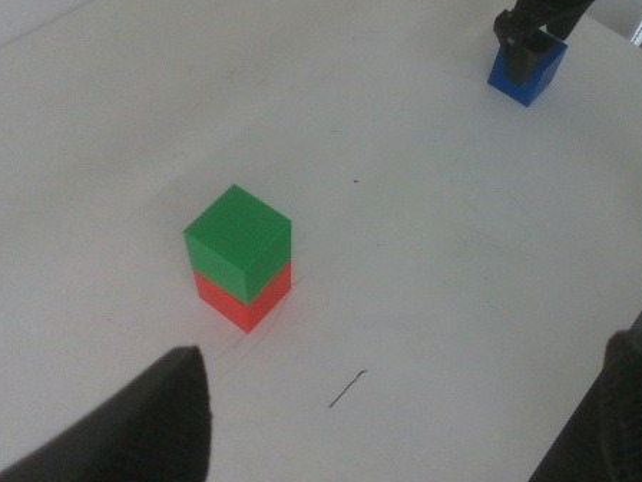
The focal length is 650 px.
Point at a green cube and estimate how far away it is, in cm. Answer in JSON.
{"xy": [237, 237], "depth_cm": 42.0}
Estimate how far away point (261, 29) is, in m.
0.695
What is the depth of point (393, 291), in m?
0.535
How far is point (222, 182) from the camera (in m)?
0.584
